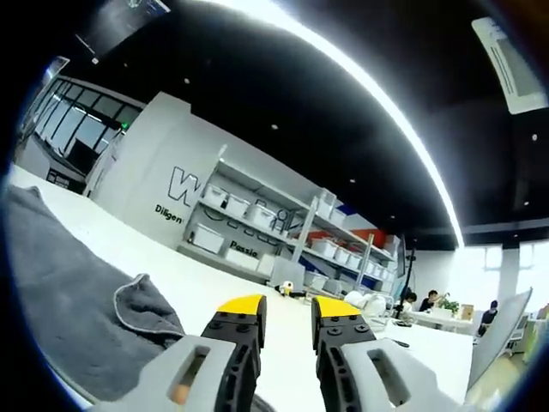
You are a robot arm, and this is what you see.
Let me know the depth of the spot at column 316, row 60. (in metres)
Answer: About 1.281 m.
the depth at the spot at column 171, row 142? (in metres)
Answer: About 2.296 m.
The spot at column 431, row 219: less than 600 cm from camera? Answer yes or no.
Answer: Yes.
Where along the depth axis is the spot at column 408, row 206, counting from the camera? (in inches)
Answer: About 121.8 in.
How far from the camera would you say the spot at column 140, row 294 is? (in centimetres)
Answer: About 19.0 cm.
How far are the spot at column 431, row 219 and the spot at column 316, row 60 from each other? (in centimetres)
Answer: About 391.2 cm.
